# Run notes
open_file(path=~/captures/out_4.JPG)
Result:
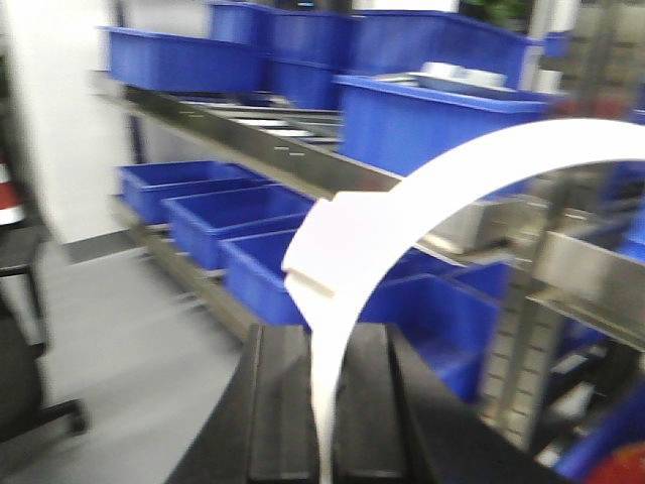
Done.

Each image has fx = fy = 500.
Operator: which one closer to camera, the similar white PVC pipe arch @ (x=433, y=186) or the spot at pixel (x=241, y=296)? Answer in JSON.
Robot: {"result": "similar white PVC pipe arch @ (x=433, y=186)"}
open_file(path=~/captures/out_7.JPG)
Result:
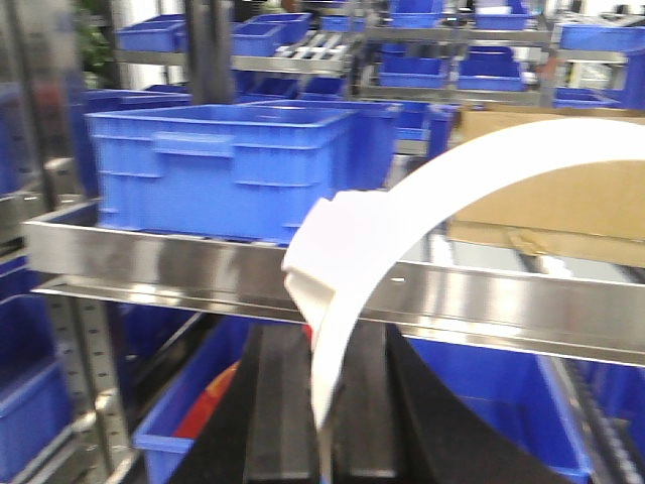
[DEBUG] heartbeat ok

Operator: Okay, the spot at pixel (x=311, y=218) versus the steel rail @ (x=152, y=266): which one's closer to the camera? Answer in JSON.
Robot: {"result": "spot at pixel (x=311, y=218)"}
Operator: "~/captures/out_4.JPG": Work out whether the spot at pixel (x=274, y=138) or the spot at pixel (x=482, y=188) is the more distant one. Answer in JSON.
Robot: {"result": "spot at pixel (x=274, y=138)"}
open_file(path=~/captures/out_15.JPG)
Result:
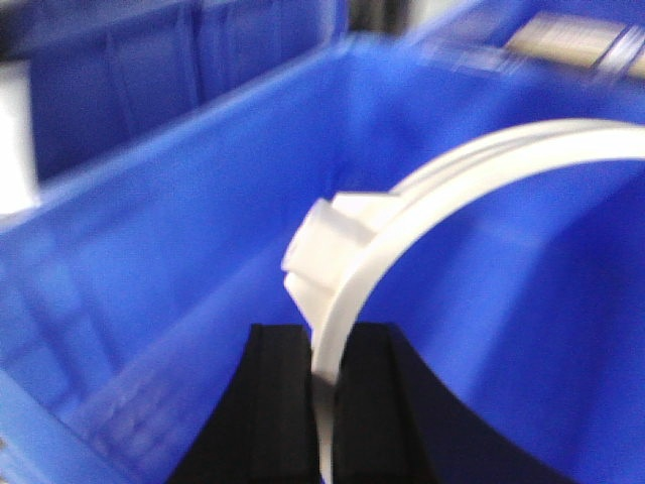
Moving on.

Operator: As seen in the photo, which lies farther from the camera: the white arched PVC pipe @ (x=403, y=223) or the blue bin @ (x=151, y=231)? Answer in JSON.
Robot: {"result": "blue bin"}
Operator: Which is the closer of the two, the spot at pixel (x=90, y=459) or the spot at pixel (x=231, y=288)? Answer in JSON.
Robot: {"result": "spot at pixel (x=90, y=459)"}
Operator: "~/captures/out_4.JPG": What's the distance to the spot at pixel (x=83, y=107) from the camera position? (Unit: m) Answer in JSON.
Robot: {"result_m": 2.29}
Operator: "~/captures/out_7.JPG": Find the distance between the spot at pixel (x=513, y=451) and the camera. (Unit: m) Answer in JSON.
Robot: {"result_m": 0.07}
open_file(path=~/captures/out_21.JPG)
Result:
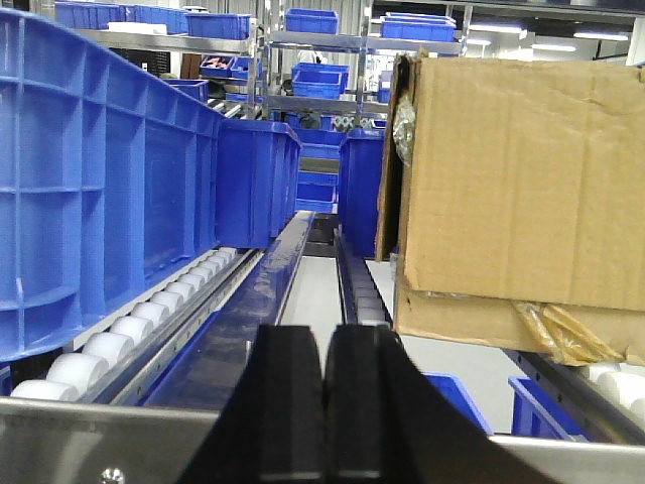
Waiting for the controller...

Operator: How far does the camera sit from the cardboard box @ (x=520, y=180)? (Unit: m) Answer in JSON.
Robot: {"result_m": 0.31}
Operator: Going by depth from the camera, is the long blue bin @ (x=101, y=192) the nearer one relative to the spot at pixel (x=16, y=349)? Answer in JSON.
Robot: {"result": false}
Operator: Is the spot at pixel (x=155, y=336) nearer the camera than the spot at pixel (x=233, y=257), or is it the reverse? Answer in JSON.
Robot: {"result": "spot at pixel (x=155, y=336)"}
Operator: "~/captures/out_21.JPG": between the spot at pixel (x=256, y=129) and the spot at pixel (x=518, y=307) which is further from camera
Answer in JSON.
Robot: {"result": "spot at pixel (x=256, y=129)"}
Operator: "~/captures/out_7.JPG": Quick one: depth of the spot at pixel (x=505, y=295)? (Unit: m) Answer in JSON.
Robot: {"result_m": 0.59}
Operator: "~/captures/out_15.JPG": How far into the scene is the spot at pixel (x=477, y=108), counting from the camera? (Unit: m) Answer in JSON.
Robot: {"result_m": 0.46}
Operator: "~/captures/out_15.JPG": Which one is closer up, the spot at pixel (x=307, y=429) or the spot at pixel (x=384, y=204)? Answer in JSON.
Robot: {"result": "spot at pixel (x=307, y=429)"}
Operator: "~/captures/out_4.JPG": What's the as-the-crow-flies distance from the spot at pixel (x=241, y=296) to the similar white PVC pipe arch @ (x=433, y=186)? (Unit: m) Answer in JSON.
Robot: {"result_m": 1.56}
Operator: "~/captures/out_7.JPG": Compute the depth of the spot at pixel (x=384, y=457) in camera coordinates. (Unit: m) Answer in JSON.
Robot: {"result_m": 0.07}
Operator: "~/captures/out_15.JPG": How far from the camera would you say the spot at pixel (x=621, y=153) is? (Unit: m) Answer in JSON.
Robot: {"result_m": 0.11}
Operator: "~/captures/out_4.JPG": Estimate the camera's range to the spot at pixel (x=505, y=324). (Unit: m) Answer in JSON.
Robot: {"result_m": 0.85}
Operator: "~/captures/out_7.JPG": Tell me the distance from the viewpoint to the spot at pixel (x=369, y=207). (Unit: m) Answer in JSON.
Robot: {"result_m": 0.11}
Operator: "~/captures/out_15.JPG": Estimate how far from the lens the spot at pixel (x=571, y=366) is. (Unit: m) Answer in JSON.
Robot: {"result_m": 0.38}
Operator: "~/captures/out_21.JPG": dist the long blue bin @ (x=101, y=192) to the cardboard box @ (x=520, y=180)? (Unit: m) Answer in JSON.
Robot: {"result_m": 0.25}
